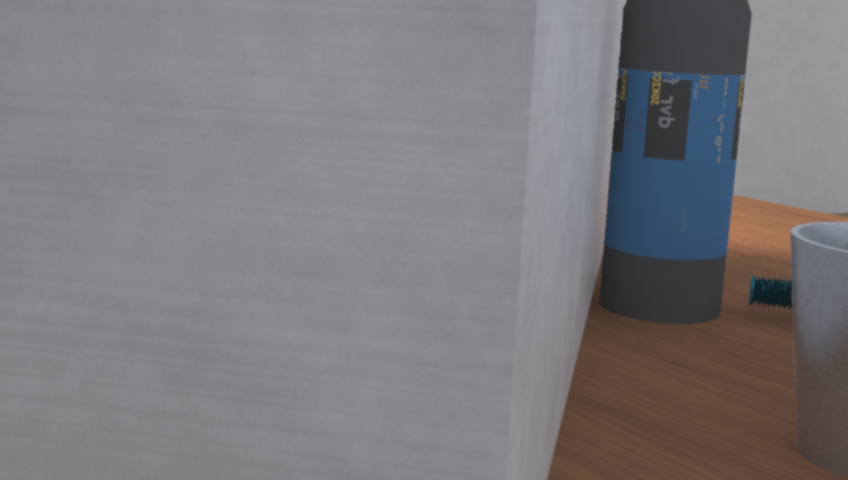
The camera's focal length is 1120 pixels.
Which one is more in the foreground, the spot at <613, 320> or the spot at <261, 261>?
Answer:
spot at <261, 261>
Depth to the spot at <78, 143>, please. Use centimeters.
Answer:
29.0
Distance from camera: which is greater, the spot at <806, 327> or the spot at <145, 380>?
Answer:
spot at <806, 327>
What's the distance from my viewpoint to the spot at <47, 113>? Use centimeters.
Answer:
29.0
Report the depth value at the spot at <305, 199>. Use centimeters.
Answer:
28.0
